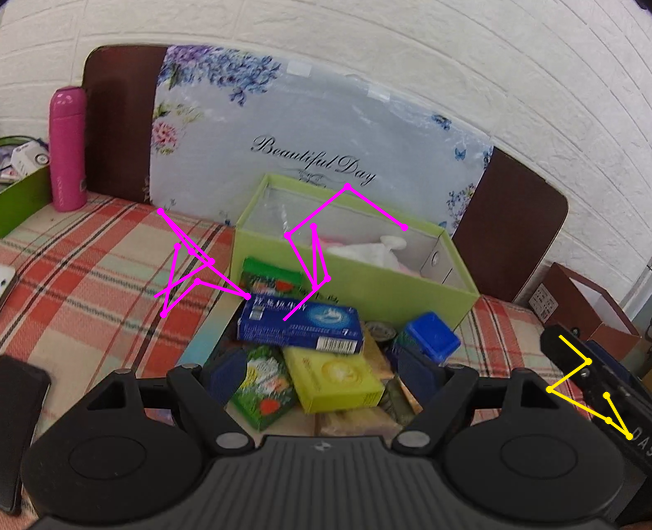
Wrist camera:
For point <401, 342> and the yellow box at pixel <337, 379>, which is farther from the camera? Point <401, 342>.
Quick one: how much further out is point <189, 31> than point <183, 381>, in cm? 22.2cm, approximately.
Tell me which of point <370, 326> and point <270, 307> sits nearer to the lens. Point <270, 307> is closer.
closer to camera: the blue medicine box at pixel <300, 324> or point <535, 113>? It's the blue medicine box at pixel <300, 324>.
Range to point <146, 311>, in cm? Close to 27.6cm.
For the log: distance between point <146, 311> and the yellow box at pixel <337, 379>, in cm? They're about 20.3cm apart.
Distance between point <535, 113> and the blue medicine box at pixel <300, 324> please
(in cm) Approximately 46.7cm.
